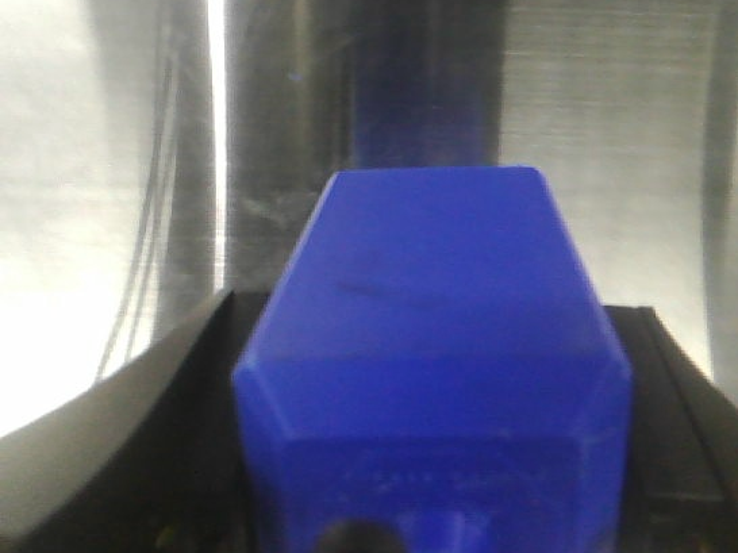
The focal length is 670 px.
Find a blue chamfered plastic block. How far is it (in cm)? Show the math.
Location: (434, 373)
Opposite edges: (239, 361), (626, 361)
Size in pixels = 626 - 239 = 387 px
Real size ≈ 4.2 cm
Depth = focal length × real size / size in pixels = 670 × 4.2 / 387 = 7.3 cm
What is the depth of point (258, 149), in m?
0.184
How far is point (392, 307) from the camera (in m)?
0.082
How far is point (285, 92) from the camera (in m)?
0.181
